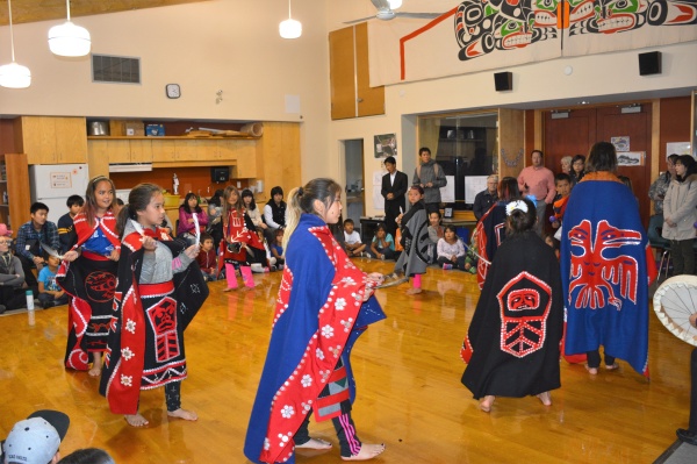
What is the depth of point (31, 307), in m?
7.039
